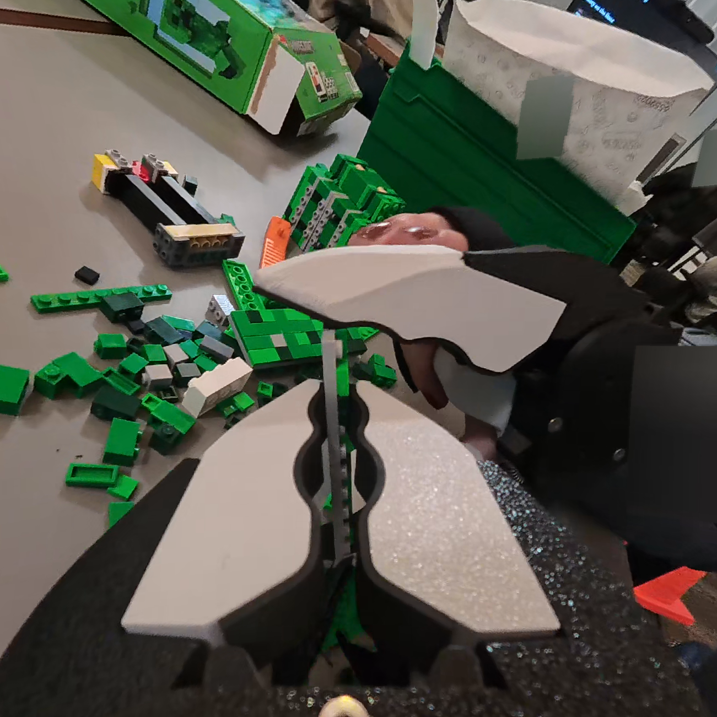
Operator: please estimate depth for point (373,558)
No need to be exact.
Robot: The camera sees point (373,558) at a depth of 7 centimetres.
Operator: How far back from the lens is point (596,576)? No need to be exact.
Robot: Point (596,576) sits 7 centimetres from the camera.
Operator: Distance to point (492,165) exceeds distance to point (267,553) by how much? No need to be exact.
Robot: The additional distance from the camera to point (492,165), beyond point (267,553), is 40 centimetres.
Operator: does the camera sit more than 700 centimetres from point (716,208)
Write 1 for yes and 0 for no.
Robot: 0
Operator: Check whether point (314,534) lies at a greater depth than point (17,478). Write 1 for yes and 0 for no.
Robot: 0
Operator: In the actual world, point (17,478) is how far from point (492,165)? No need to be exact.
Robot: The 3D distance between point (17,478) and point (492,165) comes to 47 centimetres.
